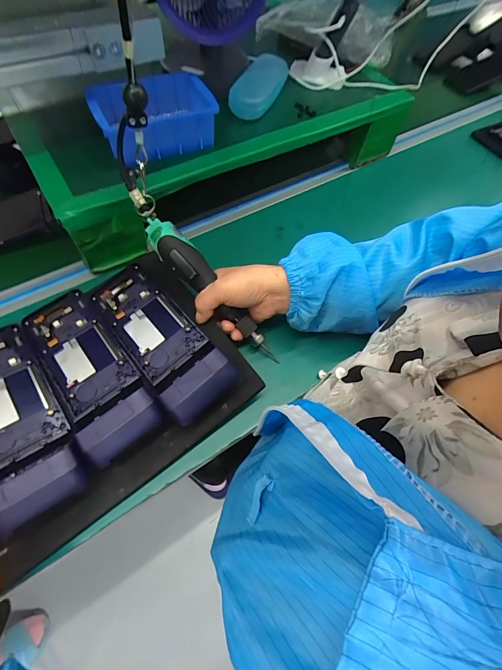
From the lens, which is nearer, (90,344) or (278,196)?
(90,344)

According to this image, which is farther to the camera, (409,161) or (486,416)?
(409,161)

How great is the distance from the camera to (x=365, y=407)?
9.43 inches

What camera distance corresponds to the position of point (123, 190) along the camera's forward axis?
1.321 feet

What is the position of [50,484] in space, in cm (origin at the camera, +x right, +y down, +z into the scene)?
(-17.7, 13.2, 28.6)

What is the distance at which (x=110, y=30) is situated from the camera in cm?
37.8

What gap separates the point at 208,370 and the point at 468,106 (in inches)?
36.15

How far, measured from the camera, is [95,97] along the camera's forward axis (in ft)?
1.372

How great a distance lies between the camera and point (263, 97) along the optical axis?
0.471 m

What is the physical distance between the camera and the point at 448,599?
4.20 inches

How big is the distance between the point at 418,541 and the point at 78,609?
1.095 meters

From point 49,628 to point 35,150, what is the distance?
1.069m

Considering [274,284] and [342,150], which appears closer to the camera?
[274,284]

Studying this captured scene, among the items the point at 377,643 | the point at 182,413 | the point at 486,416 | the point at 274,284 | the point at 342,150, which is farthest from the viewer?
the point at 342,150

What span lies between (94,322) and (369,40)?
700 mm

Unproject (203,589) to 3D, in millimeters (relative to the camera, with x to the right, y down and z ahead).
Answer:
(-136, 734, 936)

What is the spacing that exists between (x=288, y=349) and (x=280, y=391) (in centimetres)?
5.6

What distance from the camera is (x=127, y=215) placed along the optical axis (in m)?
0.420

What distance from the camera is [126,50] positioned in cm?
26.4

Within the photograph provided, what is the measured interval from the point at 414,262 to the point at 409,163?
437 millimetres

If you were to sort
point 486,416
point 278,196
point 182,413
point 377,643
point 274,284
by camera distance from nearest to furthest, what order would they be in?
1. point 377,643
2. point 486,416
3. point 182,413
4. point 274,284
5. point 278,196

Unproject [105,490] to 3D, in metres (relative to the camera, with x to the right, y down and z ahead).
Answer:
(-0.148, 0.158, 0.329)

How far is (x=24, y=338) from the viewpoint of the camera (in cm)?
39.0
